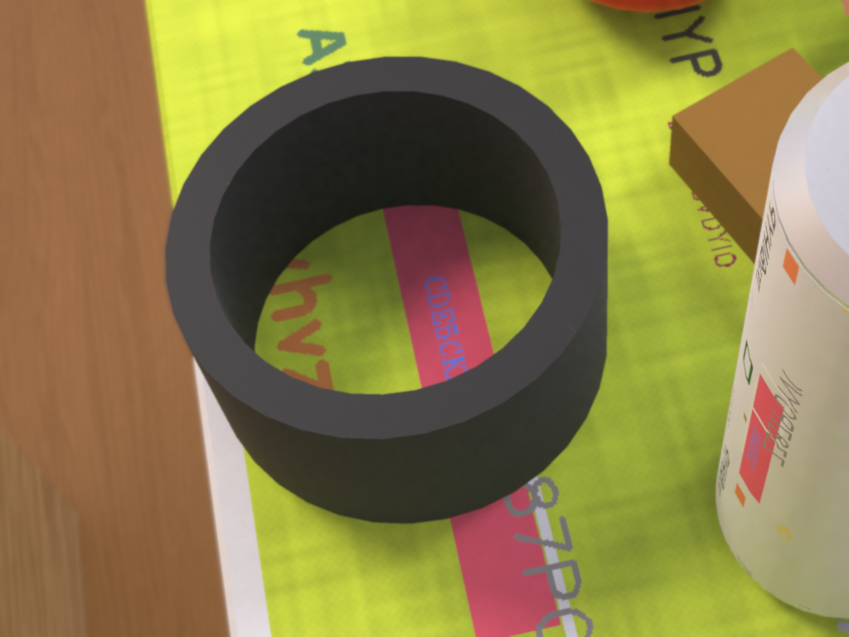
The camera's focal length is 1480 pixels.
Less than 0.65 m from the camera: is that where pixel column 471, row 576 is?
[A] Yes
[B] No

A

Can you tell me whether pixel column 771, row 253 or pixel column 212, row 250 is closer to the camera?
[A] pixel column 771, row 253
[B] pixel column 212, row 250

A

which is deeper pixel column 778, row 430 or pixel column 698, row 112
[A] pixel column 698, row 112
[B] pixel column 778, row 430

A

